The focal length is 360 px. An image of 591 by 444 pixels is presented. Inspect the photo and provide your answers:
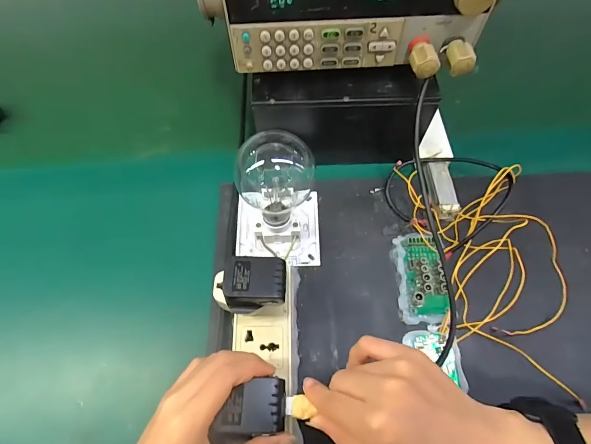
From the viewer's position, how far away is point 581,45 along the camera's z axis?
69.9cm

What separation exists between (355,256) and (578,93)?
2.191 ft

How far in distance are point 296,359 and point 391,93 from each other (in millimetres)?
266

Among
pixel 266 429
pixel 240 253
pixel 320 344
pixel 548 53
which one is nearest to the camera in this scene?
pixel 266 429

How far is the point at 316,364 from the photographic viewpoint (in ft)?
1.097

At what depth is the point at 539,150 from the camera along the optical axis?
81.1cm

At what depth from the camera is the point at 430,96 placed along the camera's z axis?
33.9cm

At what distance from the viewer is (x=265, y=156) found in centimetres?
28.3

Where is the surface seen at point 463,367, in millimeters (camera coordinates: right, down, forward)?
(151, 131, 324)

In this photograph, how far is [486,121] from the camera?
93.8 cm

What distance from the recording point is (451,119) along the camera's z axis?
1.019 m

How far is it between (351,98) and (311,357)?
0.247 meters

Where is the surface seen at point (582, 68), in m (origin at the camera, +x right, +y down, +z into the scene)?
(0.560, -0.300, 0.700)

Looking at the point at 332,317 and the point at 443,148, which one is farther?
the point at 443,148

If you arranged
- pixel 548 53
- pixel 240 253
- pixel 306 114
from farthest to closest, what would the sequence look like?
pixel 548 53
pixel 306 114
pixel 240 253

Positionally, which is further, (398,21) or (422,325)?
(422,325)

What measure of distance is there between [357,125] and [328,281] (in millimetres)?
198

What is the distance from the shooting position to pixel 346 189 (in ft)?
1.362

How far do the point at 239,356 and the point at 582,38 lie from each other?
868 mm

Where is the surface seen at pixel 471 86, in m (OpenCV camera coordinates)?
(0.467, -0.359, 0.954)

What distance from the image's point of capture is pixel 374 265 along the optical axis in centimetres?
37.5

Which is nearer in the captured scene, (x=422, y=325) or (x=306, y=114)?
(x=422, y=325)

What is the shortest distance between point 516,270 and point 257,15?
0.312m
